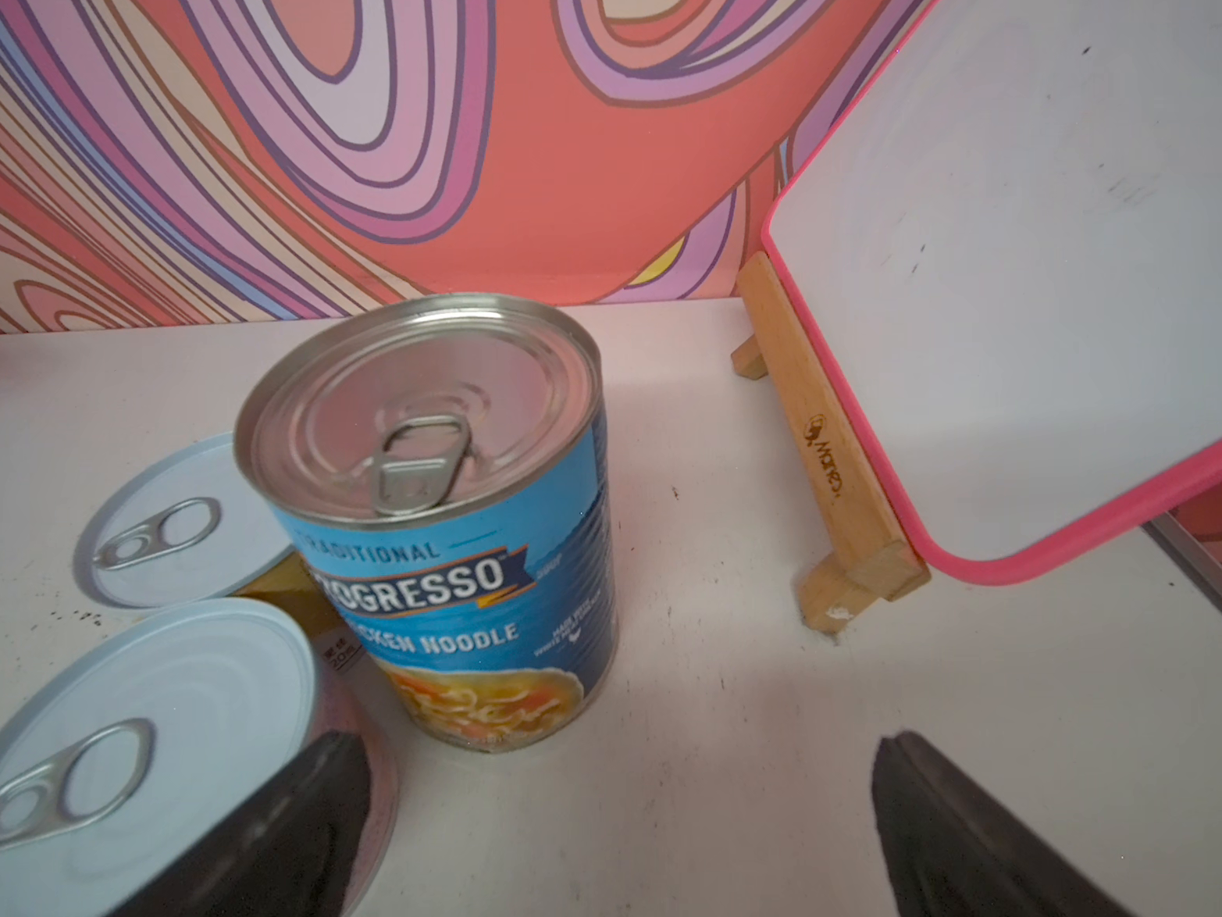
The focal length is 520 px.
| width of the taller blue-label can near x=422, y=435 in scene (centimetres) | 8 |
| the taller blue-label can near x=422, y=435 long side (centimetres) | 13 |
| the taller blue-label can near x=422, y=435/the wooden stand near x=870, y=569 closer to camera | taller blue-label can |
